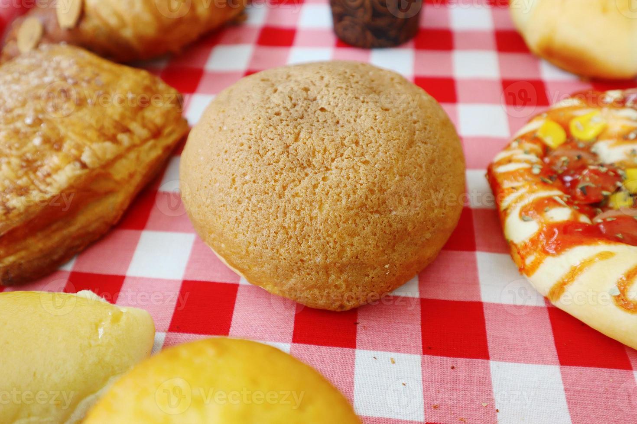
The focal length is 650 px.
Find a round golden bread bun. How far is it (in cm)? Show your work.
Pixel: (323, 181)
Endpoints: (180, 172), (463, 187)
Size in pixels = √((463 − 180)² + (187 − 172)²) = 283 px
Physical size ≈ 10.3 cm
Distance from the camera = focal length × physical size ÷ size in pixels = 650 × 10.3 ÷ 283 = 23.7 cm
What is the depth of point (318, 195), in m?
0.23
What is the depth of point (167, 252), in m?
0.28
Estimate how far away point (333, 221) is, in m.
0.23
